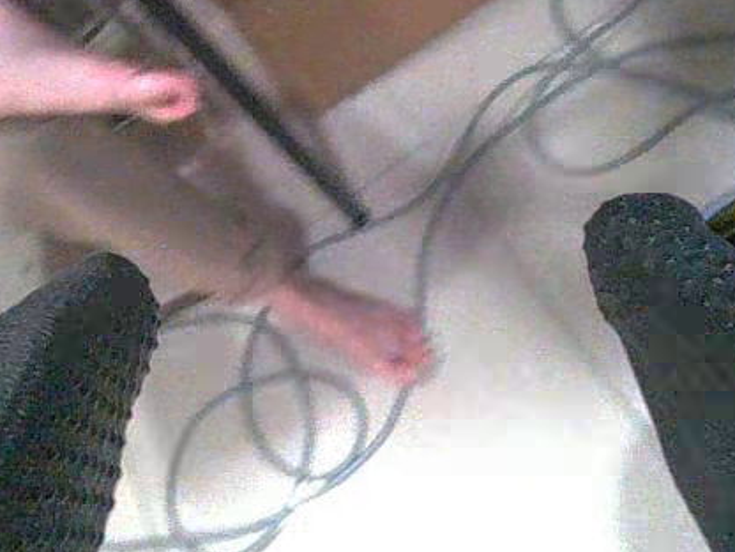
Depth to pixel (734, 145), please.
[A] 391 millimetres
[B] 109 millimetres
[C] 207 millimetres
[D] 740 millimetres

D

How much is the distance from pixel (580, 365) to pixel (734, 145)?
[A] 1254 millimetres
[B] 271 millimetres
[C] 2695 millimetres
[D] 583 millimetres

B

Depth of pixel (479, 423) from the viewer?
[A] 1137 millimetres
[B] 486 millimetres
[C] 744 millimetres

C

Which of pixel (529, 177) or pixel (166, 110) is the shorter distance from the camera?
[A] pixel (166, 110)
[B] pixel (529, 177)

A

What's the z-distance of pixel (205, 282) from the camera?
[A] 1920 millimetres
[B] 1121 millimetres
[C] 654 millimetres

C

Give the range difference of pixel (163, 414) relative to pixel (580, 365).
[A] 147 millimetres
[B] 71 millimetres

A

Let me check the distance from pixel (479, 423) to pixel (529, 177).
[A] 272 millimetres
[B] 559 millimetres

A

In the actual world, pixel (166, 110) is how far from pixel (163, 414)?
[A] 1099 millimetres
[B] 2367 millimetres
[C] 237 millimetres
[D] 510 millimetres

D

